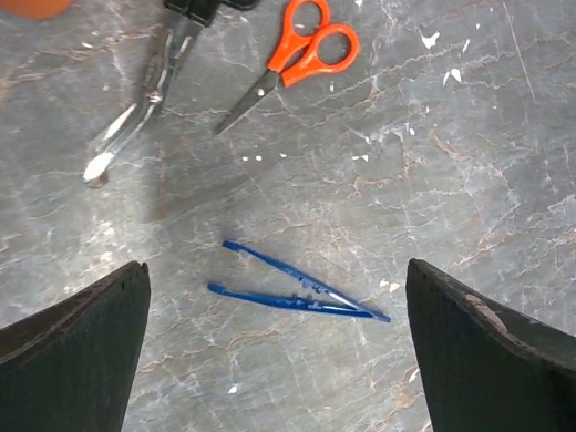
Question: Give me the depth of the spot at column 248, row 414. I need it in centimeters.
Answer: 27.8 centimetres.

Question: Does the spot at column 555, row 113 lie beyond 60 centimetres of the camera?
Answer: Nope.

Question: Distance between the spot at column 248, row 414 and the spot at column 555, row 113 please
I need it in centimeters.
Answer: 25.8 centimetres.

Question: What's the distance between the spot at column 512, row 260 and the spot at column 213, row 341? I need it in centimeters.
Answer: 19.0 centimetres.

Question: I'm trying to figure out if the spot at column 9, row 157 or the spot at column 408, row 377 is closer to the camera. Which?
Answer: The spot at column 9, row 157.

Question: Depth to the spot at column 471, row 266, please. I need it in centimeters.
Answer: 29.5 centimetres.

